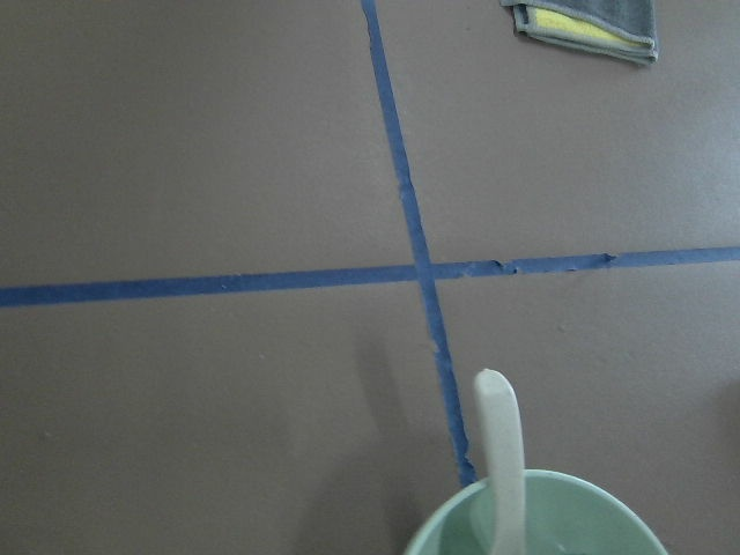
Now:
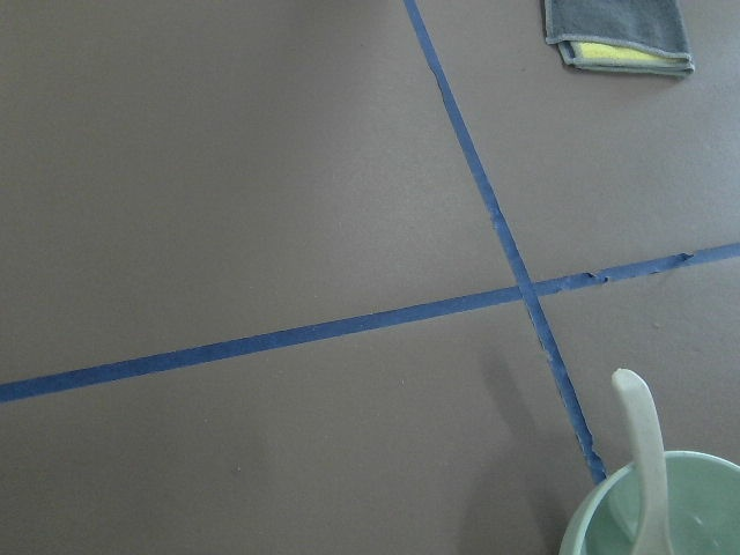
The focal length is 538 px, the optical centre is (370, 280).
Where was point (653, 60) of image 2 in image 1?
[613, 41]
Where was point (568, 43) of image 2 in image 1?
[523, 7]
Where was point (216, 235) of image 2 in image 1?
[70, 161]
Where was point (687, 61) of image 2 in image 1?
[650, 48]
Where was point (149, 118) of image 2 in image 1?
[17, 17]
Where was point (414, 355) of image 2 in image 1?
[280, 328]
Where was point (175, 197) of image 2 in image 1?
[28, 111]
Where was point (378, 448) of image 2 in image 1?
[216, 428]
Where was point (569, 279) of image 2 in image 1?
[474, 265]
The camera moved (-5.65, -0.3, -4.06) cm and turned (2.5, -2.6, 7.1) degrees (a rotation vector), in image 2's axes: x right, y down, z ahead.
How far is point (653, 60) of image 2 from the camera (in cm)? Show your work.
Same point in image 1: (613, 41)
Lens distortion: small
Without the rotation = (613, 41) rotated by (-2.5, 2.6, -7.1) degrees = (608, 35)
Parallax in x = 608 - 653 = -45 px
Pixels from centre = 608 - 370 = 238 px
Depth = (focal length × move right - pixels from centre × move ahead) / parallax = (538 × (-5.65) - 238 × (-4.06)) / (-45) = (-3039.7 - (-966.28)) / (-45) = -2073.42 / (-45) = 46.1 cm
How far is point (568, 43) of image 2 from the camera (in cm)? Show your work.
Same point in image 1: (523, 7)
Lens distortion: small
Without the rotation = (523, 7) rotated by (-2.5, 2.6, -7.1) degrees = (513, 15)
Parallax in x = 513 - 568 = -55 px
Pixels from centre = 513 - 370 = 143 px
Depth = (focal length × move right - pixels from centre × move ahead) / parallax = (538 × (-5.65) - 143 × (-4.06)) / (-55) = (-3039.7 - (-580.58)) / (-55) = -2459.12 / (-55) = 44.7 cm
